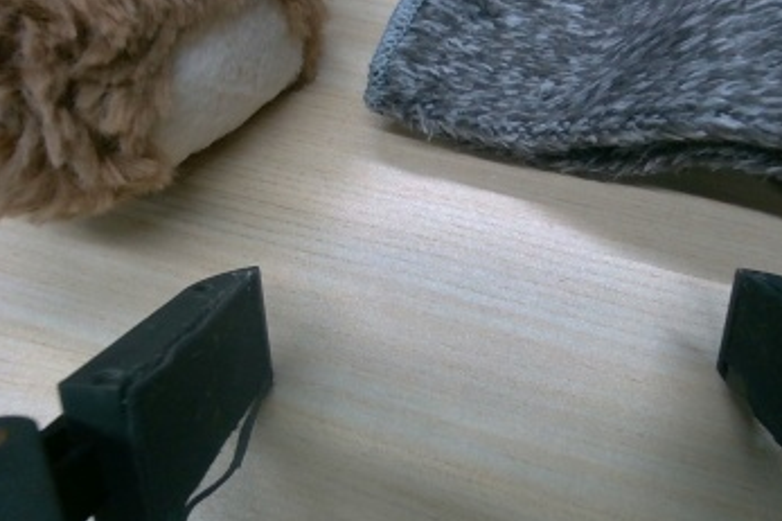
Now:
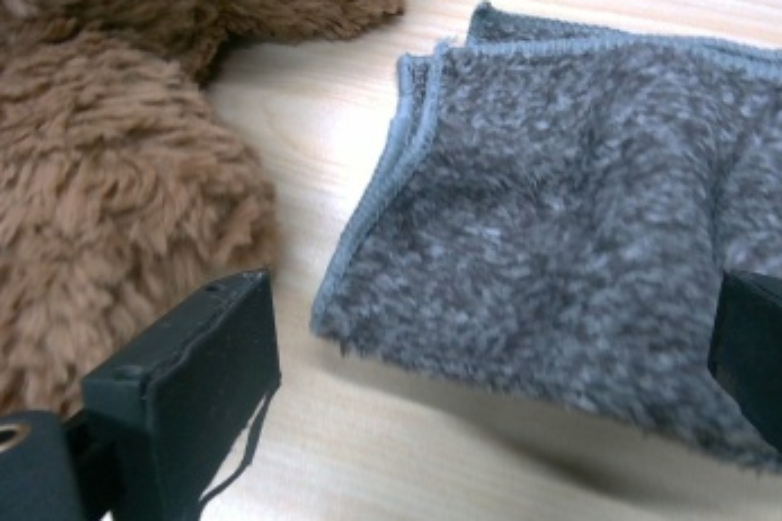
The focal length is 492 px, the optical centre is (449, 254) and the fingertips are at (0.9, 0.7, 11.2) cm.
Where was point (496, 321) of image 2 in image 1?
[590, 82]
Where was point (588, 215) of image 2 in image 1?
out of view
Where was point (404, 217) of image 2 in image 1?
out of view
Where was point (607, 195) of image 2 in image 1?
out of view
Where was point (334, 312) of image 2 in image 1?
[398, 67]
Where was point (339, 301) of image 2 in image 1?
[403, 55]
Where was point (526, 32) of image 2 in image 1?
out of view
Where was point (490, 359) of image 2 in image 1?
[589, 110]
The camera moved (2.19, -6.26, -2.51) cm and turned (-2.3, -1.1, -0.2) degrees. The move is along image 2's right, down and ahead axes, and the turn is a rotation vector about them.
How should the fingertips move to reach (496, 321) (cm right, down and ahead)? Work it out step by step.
Same point in image 1: (590, 82)
Lens distortion: small
Without the rotation = (590, 82) rotated by (2.3, 1.1, 0.2) degrees = (603, 59)
Parallax in y = 59 - 321 = -262 px
Pixels from centre = 59 - 254 = -195 px
Depth = (focal length * move down - pixels from centre * move ahead) / parallax = (492 * (-6.26) - (-195) * (-2.51)) / (-262) = (-3079.92 - 489.45) / (-262) = -3569.37 / (-262) = 13.6 cm
Right of the camera = (x - centre x) * depth / focal length = (496 - 449) * 13.6 / 492 = 1.3 cm
Down from the camera = (y - centre y) * depth / focal length = (321 - 254) * 13.6 / 492 = 1.9 cm
From the fingertips = (right, down, depth) - fingertips = (1.3, 1.9, 13.6) - (0.9, 0.7, 11.2) = (0.4, 1.2, 2.4) cm
Between the fingers? no
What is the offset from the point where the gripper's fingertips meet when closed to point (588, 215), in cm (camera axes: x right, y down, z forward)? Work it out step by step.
Same point in image 1: out of view, so can't triangulate
Estimated depth ≈ 14.4 cm
Right of the camera = (x - centre x) * depth / focal length = (588 - 449) * 14.4 / 492 = 4.1 cm
Down from the camera = (y - centre y) * depth / focal length = (215 - 254) * 14.4 / 492 = -1.1 cm
From the fingertips = (right, down, depth) - fingertips = (4.1, -1.1, 14.4) - (0.9, 0.7, 11.2) = (3.2, -1.8, 3.2) cm
Between the fingers? no
